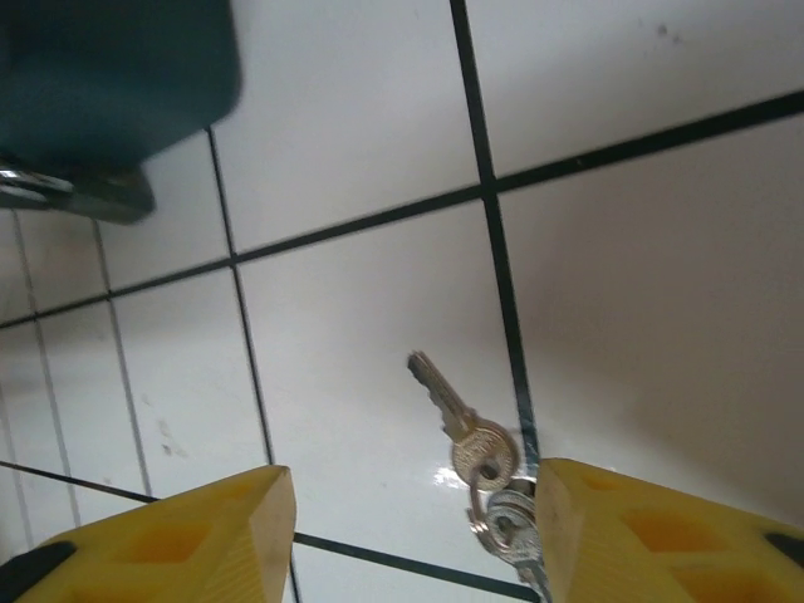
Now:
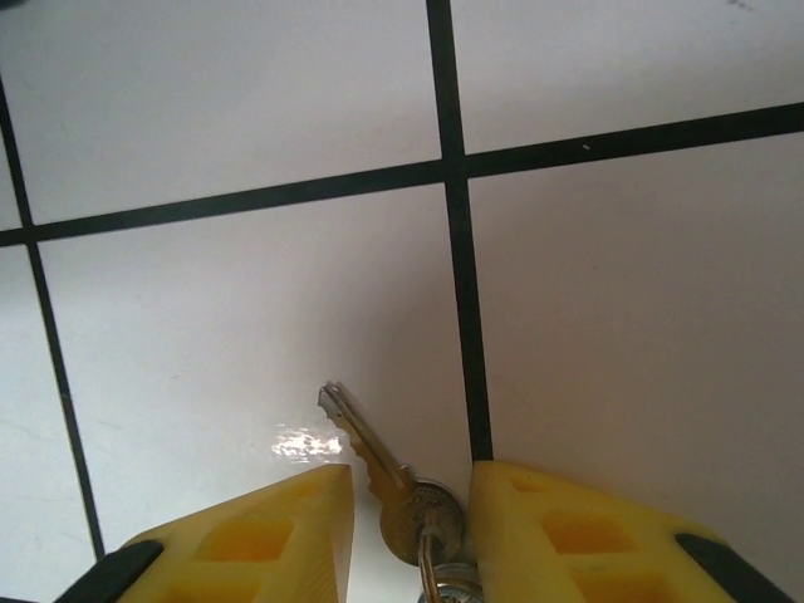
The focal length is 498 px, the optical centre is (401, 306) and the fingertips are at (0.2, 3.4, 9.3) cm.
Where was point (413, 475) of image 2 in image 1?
[476, 419]
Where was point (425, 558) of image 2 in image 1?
[482, 484]
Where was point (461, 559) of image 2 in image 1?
[515, 488]
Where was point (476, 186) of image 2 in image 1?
[504, 200]
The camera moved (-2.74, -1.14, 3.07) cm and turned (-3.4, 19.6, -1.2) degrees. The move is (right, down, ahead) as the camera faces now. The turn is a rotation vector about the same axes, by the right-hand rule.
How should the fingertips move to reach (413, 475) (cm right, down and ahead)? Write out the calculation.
Match in image 1: (476, 419)
Lens distortion: small
Without the rotation = (476, 419) rotated by (3.4, -19.6, 1.2) degrees = (302, 389)
Disparity in x = 302 − 413 = -111 px
Pixels from centre = 302 − 401 = -99 px
Depth = (focal length × move right − pixels from centre × move ahead) ÷ disparity = (498 × (-2.74) − (-99) × 3.07) ÷ (-111) = (-1364.52 − (-303.93)) ÷ (-111) = -1060.59 ÷ (-111) = 9.6 cm
Right of the camera = (x − centre x) × depth ÷ focal length = (413 − 401) × 9.6 ÷ 498 = 0.2 cm
Down from the camera = (y − centre y) × depth ÷ focal length = (475 − 306) × 9.6 ÷ 498 = 3.3 cm
Offset = (right, down, depth) − fingertips = (0.2, 3.3, 9.6) − (0.2, 3.4, 9.3) = (0.0, -0.1, 0.3) cm
Is that point where the fingertips would close? yes
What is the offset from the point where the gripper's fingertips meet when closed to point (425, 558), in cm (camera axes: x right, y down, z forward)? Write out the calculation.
Match in image 1: (482, 484)
Lens distortion: small
Without the rotation = (482, 484) rotated by (3.4, -19.6, 1.2) degrees = (307, 452)
Disparity in x = 307 − 425 = -118 px
Pixels from centre = 307 − 401 = -94 px
Depth = (focal length × move right − pixels from centre × move ahead) ÷ disparity = (498 × (-2.74) − (-94) × 3.07) ÷ (-118) = (-1364.52 − (-288.58)) ÷ (-118) = -1075.94 ÷ (-118) = 9.1 cm
Right of the camera = (x − centre x) × depth ÷ focal length = (425 − 401) × 9.1 ÷ 498 = 0.4 cm
Down from the camera = (y − centre y) × depth ÷ focal length = (558 − 306) × 9.1 ÷ 498 = 4.6 cm
Offset = (right, down, depth) − fingertips = (0.4, 4.6, 9.1) − (0.2, 3.4, 9.3) = (0.2, 1.2, -0.2) cm
Is that point where the fingertips would close? yes
